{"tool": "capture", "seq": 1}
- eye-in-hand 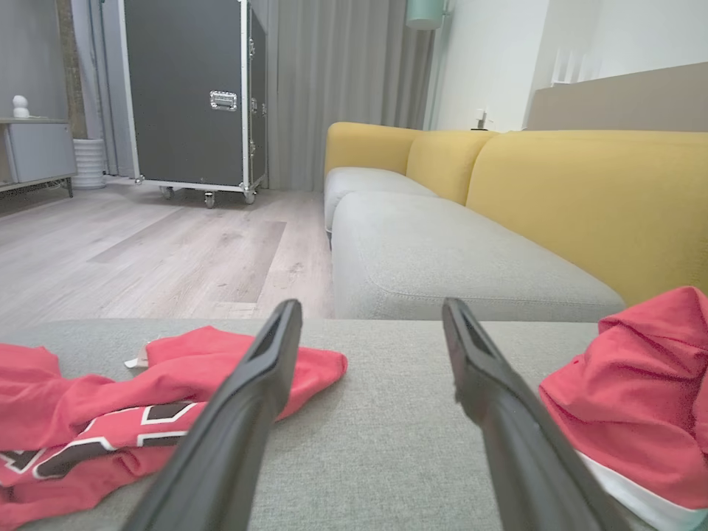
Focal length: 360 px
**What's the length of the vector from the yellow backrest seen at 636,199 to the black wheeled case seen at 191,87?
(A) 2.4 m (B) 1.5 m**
(A)

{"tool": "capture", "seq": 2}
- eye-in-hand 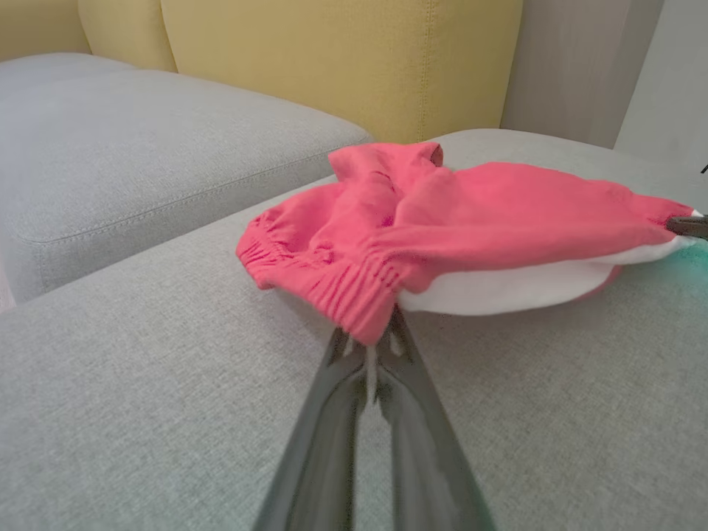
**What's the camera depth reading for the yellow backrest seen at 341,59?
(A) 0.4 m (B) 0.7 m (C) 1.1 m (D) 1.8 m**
(B)

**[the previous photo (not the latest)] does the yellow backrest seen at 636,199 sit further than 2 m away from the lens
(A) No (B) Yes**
(A)

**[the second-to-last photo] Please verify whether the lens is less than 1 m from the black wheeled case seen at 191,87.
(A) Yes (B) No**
(B)

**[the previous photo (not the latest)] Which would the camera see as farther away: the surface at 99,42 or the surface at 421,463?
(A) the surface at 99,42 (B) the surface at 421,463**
(A)

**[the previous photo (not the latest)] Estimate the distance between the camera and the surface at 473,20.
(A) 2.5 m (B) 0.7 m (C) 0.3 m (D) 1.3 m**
(A)

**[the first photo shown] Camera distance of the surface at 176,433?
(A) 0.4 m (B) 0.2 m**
(B)

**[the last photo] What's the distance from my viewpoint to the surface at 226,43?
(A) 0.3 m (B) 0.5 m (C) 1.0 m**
(C)

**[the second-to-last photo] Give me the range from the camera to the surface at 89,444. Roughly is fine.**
0.2 m

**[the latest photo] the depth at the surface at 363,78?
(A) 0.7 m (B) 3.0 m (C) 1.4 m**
(A)

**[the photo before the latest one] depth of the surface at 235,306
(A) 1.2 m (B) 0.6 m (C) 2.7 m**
(A)

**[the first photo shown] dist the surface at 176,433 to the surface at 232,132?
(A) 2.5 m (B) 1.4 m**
(A)

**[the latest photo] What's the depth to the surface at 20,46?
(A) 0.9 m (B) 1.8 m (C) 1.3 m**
(B)

